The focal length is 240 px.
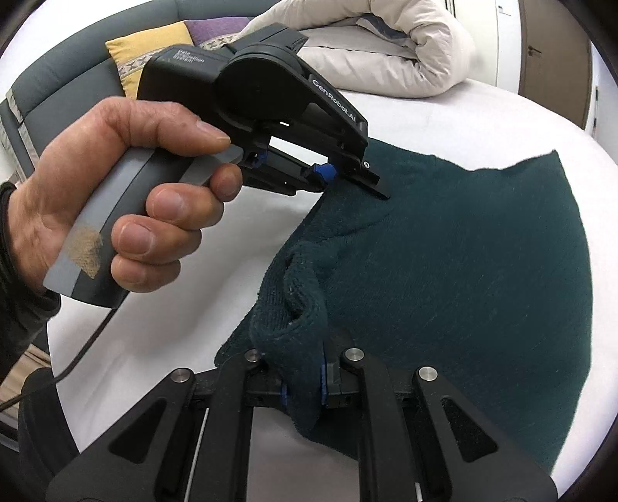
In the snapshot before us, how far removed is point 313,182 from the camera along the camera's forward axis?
0.182 metres

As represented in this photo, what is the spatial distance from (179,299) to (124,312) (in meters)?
0.074

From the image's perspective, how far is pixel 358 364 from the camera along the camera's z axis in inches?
3.03

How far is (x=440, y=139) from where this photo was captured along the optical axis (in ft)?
1.031

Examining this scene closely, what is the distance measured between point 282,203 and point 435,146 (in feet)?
0.823

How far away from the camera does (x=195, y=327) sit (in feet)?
0.542

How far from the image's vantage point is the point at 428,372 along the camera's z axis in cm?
6.9

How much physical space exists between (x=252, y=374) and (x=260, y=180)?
14.5 centimetres

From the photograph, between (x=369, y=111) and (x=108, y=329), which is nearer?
(x=108, y=329)

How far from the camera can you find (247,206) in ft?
0.831

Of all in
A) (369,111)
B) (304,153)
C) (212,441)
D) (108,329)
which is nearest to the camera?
(212,441)

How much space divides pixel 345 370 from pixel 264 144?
0.131 meters

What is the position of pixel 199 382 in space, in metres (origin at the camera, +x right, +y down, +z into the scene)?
(-0.036, 0.045, 0.067)

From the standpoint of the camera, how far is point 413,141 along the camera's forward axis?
1.019 feet

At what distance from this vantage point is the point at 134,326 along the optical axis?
17.1 cm

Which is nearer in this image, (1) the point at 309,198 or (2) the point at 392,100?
(1) the point at 309,198

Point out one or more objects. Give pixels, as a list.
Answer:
- rolled beige duvet (386, 50)
- yellow cushion (151, 50)
- dark green knitted garment (456, 270)

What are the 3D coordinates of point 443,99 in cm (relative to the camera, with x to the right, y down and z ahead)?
(39.2, -42.7, 48.7)
